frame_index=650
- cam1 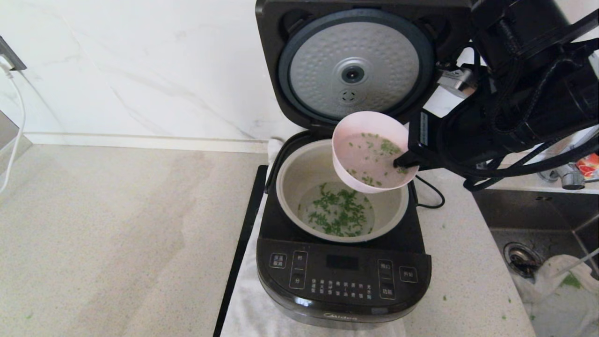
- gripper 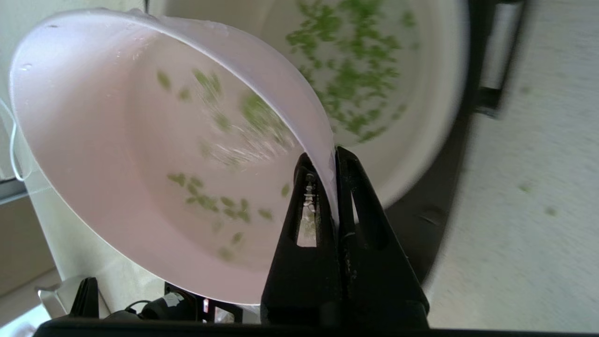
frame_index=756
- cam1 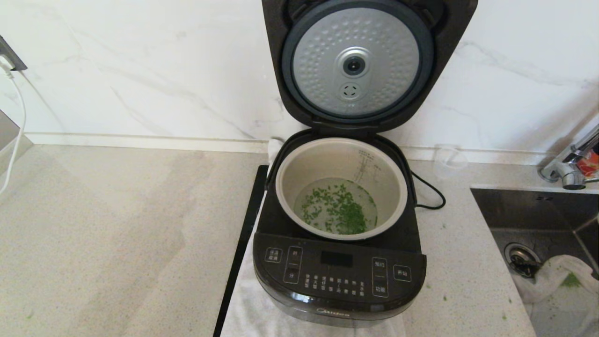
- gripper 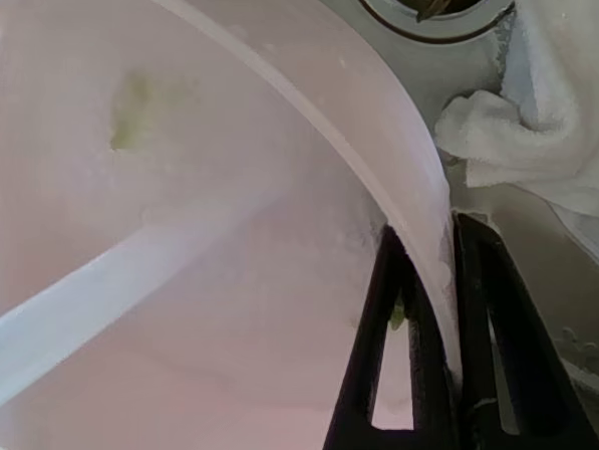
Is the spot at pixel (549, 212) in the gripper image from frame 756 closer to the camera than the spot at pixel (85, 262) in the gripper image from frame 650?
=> yes
